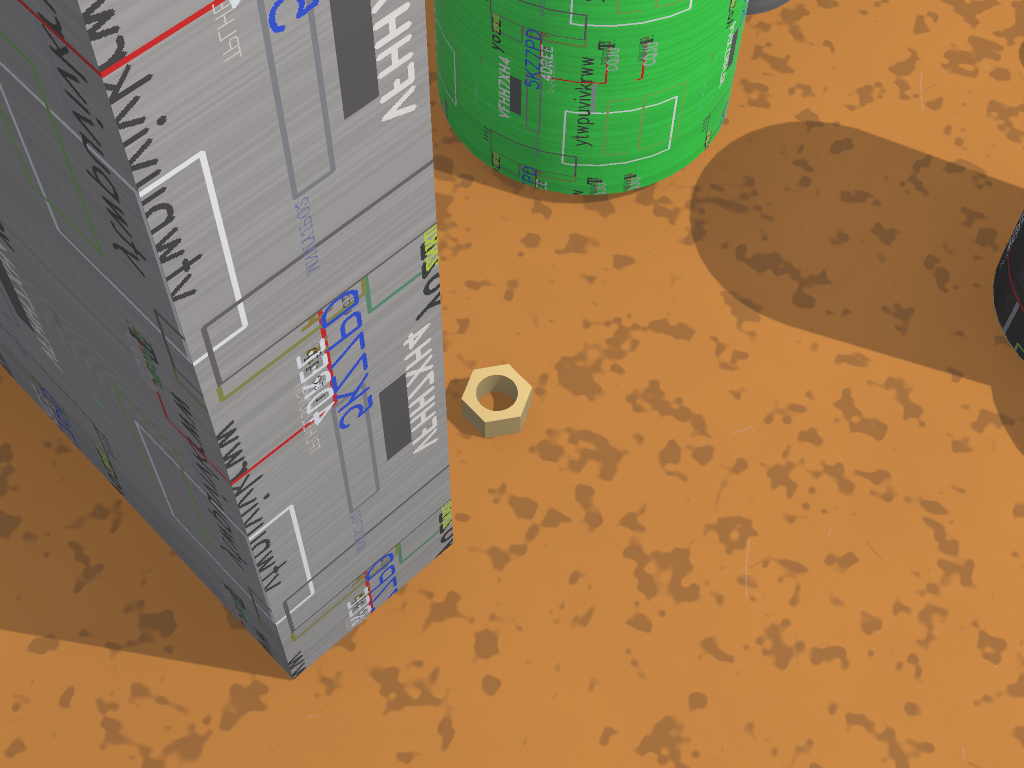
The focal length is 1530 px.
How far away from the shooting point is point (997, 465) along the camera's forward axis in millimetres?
395

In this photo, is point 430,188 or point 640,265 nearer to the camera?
point 430,188

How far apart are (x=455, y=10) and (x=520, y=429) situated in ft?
0.360

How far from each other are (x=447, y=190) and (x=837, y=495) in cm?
14.0

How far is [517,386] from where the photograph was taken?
1.297 ft

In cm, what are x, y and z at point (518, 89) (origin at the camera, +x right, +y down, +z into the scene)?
(0.2, -7.7, 40.1)

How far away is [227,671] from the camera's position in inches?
14.32

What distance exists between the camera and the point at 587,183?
0.427 metres

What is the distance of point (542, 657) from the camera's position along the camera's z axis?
0.366 meters

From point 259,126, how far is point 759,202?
0.814 ft

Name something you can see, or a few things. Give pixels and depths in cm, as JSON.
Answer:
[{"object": "nut", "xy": [496, 383], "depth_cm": 40.1}]

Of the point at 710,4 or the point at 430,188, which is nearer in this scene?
the point at 430,188

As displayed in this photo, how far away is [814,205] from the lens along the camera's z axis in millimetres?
437

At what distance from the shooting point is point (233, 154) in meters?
0.214

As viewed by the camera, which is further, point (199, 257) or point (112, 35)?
point (199, 257)

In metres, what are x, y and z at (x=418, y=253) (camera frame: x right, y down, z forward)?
(-0.017, -0.023, 0.271)

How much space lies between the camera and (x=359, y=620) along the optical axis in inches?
14.50
